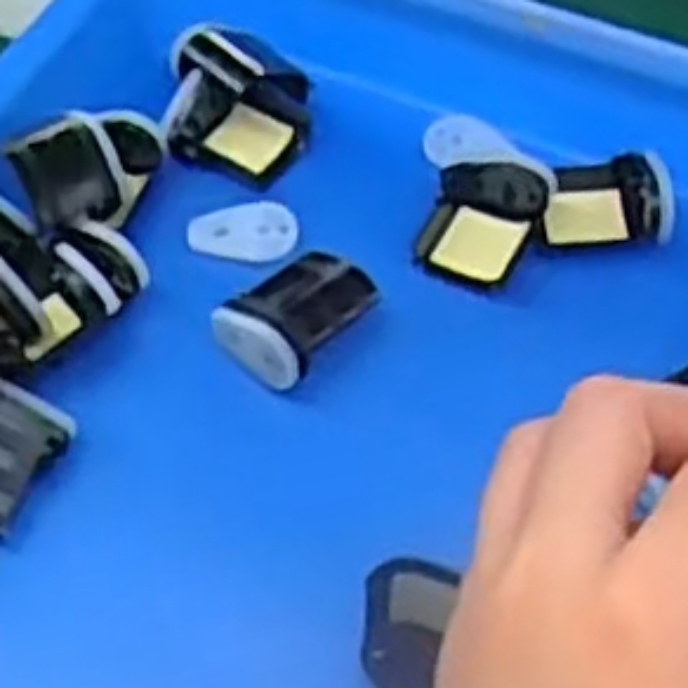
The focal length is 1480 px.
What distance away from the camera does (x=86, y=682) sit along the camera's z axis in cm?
40.5

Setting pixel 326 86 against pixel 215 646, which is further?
pixel 326 86

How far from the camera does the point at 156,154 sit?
501mm

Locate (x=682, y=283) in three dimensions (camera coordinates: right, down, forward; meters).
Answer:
(0.104, -0.019, 0.469)

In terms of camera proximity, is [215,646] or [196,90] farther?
[196,90]

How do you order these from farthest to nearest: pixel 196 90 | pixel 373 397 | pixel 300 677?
pixel 196 90
pixel 373 397
pixel 300 677

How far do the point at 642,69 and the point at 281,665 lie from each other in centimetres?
22.7

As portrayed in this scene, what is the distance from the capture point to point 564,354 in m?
0.455

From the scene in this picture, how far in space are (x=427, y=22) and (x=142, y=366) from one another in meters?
0.156

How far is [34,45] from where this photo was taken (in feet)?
1.655

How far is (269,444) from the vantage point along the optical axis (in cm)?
44.6

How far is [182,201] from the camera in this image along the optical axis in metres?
0.495

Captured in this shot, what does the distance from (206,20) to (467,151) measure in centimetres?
10.4

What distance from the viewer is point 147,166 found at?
0.500 m

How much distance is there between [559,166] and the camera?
19.86 inches

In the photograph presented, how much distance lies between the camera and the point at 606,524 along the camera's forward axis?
0.269 m

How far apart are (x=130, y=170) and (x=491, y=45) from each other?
0.129 m

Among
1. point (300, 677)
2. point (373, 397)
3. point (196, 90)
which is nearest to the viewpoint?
point (300, 677)

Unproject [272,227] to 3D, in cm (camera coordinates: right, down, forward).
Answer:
(-2.4, -3.9, 48.9)

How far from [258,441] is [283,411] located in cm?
1.3

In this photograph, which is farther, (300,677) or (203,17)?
(203,17)

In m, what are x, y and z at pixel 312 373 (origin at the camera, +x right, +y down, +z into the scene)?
(-0.010, 0.009, 0.458)

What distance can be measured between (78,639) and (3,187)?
151 mm
